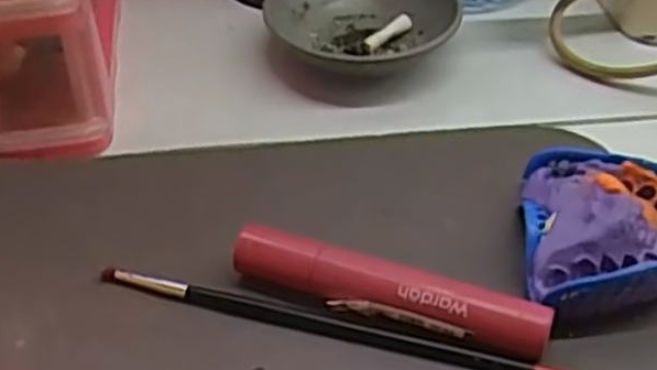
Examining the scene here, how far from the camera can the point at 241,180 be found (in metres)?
0.346

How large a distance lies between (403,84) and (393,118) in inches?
0.89

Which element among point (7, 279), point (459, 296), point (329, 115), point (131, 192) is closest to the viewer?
point (459, 296)

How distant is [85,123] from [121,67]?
0.205ft

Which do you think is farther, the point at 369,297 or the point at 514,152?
the point at 514,152

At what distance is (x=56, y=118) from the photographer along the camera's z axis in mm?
368

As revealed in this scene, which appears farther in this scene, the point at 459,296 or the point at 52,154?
the point at 52,154

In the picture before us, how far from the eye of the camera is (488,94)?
40.2 cm

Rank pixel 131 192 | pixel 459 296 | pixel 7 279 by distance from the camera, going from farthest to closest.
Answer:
pixel 131 192, pixel 7 279, pixel 459 296

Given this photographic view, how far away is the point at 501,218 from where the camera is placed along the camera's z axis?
0.325 metres

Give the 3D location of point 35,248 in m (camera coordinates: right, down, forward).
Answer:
(-0.106, 0.023, 0.318)

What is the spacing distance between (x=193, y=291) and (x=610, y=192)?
14.5 cm

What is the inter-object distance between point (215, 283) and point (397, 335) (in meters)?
0.066

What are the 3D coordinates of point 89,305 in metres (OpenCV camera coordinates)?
(-0.082, 0.041, 0.298)

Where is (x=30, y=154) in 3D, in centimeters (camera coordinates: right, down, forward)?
(-12.2, -1.2, 35.8)

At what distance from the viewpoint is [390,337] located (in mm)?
284

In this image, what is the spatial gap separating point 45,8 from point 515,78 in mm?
207

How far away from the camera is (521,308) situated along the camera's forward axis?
271mm

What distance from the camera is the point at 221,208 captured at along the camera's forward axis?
33.4 cm

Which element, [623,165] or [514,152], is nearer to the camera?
[623,165]

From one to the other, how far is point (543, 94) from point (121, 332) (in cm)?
21.9

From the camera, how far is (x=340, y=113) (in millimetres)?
391

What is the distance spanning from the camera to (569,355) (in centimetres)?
27.6
